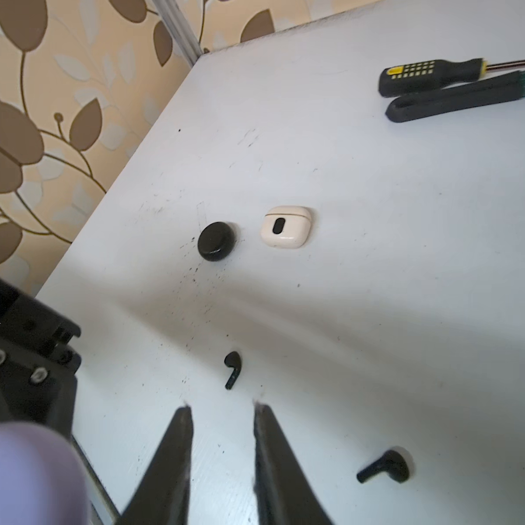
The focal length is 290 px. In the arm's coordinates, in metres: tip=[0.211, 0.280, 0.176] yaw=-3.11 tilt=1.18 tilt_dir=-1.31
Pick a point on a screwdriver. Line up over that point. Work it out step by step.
Screwdriver: pixel (428, 75)
Where the gripper would land: (334, 460)
Error right in the image ≈ 0.176 m
Error up in the image ≈ 0.303 m
Image right, in the arm's axes = (cos(yaw), sin(yaw)) = (cos(-3.11), sin(-3.11)) = (-1.000, -0.032)
Image up, in the arm's axes = (-sin(yaw), cos(yaw)) = (0.032, -1.000)
Move = error right · image right + error up · image up = 0.176 · (-1.000, -0.032) + 0.303 · (0.032, -1.000) = (-0.166, -0.309) m
Goal = tip + move = (0.211, 0.280) + (-0.166, -0.309) = (0.045, -0.029) m
Distance to move = √((-0.166)² + (-0.309)²) = 0.351 m
Lined up before the move (within 0.02 m)? 0.351 ≥ 0.02, so no
